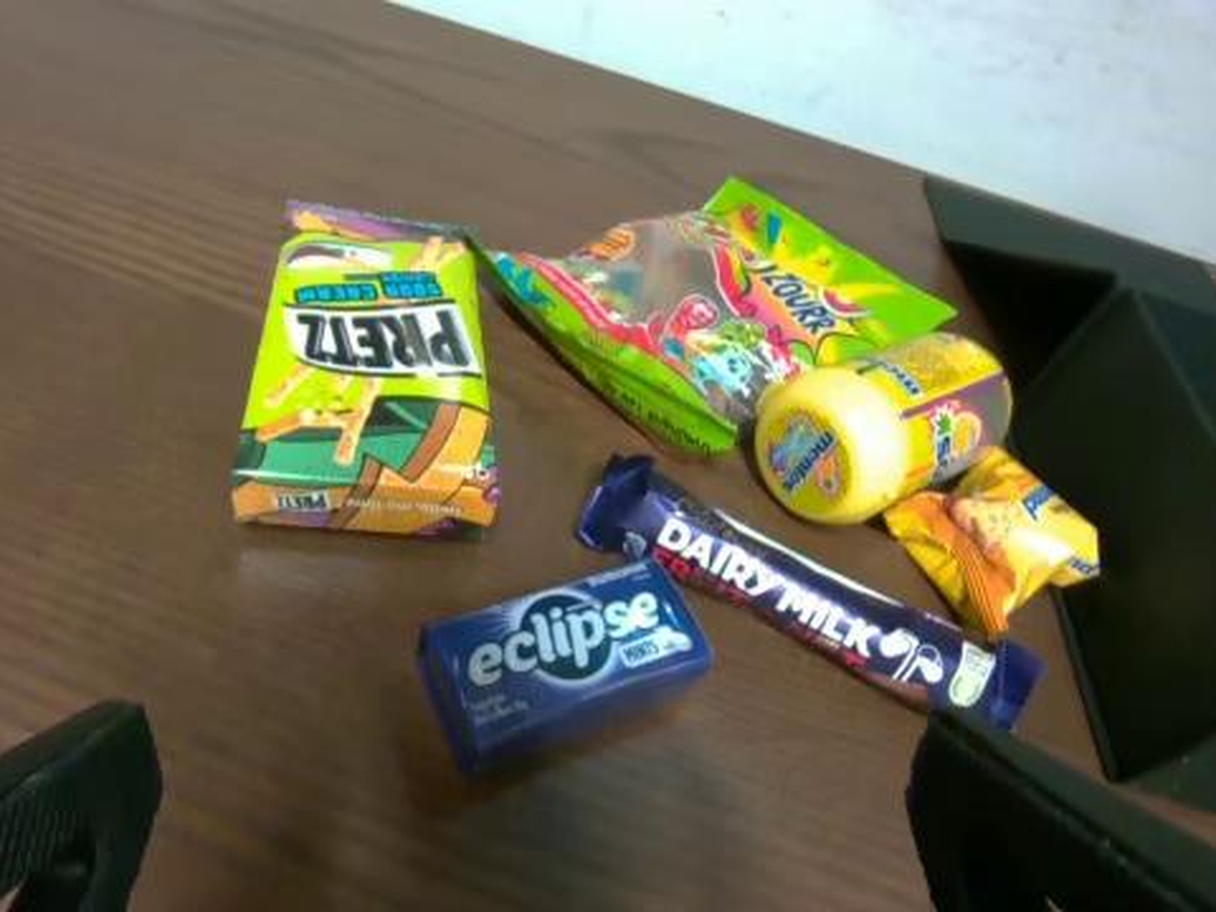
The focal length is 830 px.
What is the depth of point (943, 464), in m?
0.292
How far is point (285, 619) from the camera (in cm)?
23.9
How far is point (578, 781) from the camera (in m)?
0.226
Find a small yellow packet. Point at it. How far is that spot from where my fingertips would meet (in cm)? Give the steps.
Where the fingertips would meet: at (519, 748), depth: about 9.5 cm
Small yellow packet: at (996, 540), depth: about 27.6 cm
Ahead = object depth - fingertip depth = 27.6 - 9.5 = 18.1 cm
Right of the fingertips: about 15.9 cm
Down from the fingertips: about -0.5 cm
Distance = sqrt(ahead^2 + right^2 + down^2) = sqrt(18.1^2 + 15.9^2 + (-0.5)^2) = 24.1 cm
